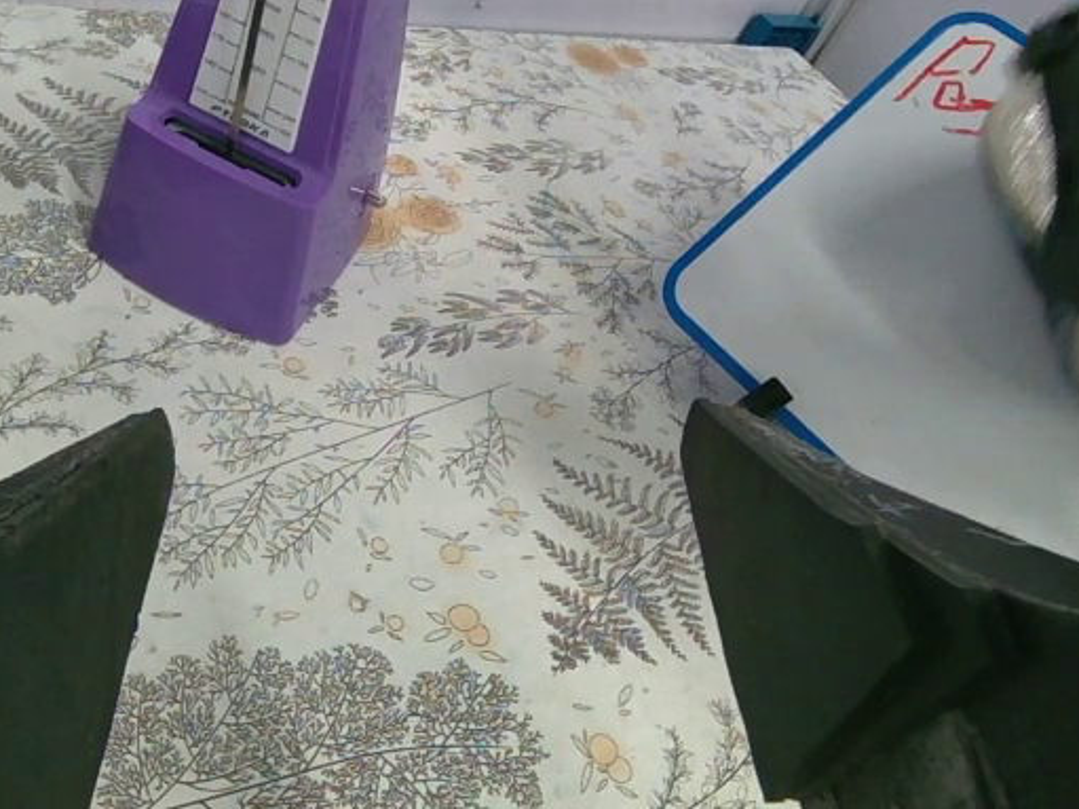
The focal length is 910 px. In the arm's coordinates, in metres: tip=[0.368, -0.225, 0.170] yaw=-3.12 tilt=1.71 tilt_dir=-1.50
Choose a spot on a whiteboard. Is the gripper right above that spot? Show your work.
Whiteboard: pixel (854, 292)
Spot straight below the gripper: (251, 785)
Error right in the image ≈ 0.228 m
Error up in the image ≈ 0.213 m
Image right, in the arm's axes = (cos(yaw), sin(yaw)) = (cos(-3.12), sin(-3.12)) = (-1.000, -0.022)
Image up, in the arm's axes = (-sin(yaw), cos(yaw)) = (0.022, -1.000)
Move = error right × image right + error up × image up = 0.228 × (-1.000, -0.022) + 0.213 × (0.022, -1.000) = (-0.223, -0.218) m
New position = tip + move = (0.368, -0.225) + (-0.223, -0.218) = (0.145, -0.443) m
Length of the move = √((-0.223)² + (-0.218)²) = 0.312 m
Lined up (within 0.02 m)? 0.312 ≥ 0.02, so no
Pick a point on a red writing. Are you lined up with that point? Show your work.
Red writing: pixel (966, 58)
Spot straight below the gripper: (251, 785)
Error right in the image ≈ 0.263 m
Error up in the image ≈ 0.299 m
Image right, in the arm's axes = (cos(yaw), sin(yaw)) = (cos(-3.12), sin(-3.12)) = (-1.000, -0.022)
Image up, in the arm's axes = (-sin(yaw), cos(yaw)) = (0.022, -1.000)
Move = error right × image right + error up × image up = 0.263 × (-1.000, -0.022) + 0.299 × (0.022, -1.000) = (-0.256, -0.305) m
New position = tip + move = (0.368, -0.225) + (-0.256, -0.305) = (0.112, -0.530) m
Length of the move = √((-0.256)² + (-0.305)²) = 0.398 m
Lined up (within 0.02 m)? 0.398 ≥ 0.02, so no
